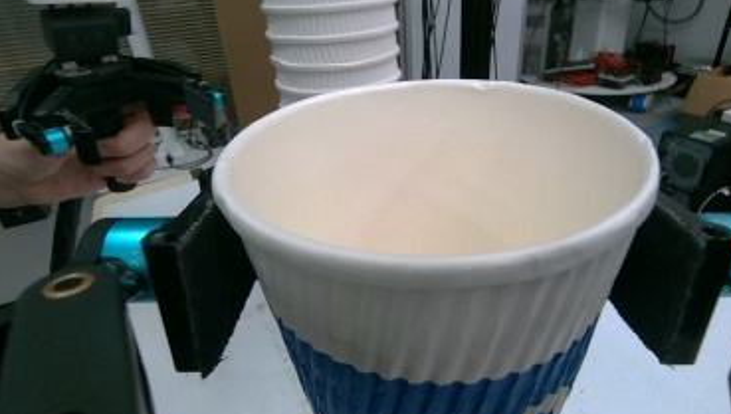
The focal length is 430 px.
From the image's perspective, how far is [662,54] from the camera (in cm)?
270.0

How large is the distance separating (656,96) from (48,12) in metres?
3.277

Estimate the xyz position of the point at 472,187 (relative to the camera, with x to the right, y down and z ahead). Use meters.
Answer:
(0.027, -0.005, 0.106)

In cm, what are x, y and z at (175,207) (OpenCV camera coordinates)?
(-24.7, 0.0, 57.1)

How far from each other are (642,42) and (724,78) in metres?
0.935

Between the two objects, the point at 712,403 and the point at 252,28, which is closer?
the point at 712,403

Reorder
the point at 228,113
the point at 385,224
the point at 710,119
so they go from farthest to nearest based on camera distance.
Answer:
the point at 228,113, the point at 710,119, the point at 385,224

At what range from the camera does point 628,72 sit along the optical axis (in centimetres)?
256.6

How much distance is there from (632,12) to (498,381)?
3704mm

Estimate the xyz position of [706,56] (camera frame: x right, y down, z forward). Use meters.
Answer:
(2.269, -1.004, 2.741)

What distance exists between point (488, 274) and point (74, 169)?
407 mm

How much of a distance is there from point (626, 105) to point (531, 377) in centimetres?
312.3

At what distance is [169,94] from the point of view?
34.1 centimetres

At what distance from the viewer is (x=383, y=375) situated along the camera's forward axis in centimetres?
6.4

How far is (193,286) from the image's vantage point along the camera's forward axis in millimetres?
74

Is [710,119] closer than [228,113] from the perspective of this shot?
Yes

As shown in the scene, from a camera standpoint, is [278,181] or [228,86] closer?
[278,181]

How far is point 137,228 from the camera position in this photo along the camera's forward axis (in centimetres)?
8.3

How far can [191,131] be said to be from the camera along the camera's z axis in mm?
2395

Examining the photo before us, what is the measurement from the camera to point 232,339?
360 millimetres

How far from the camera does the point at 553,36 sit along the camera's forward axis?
2.885m

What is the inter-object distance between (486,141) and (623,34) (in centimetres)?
327.4

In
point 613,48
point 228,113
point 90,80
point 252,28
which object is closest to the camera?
point 90,80
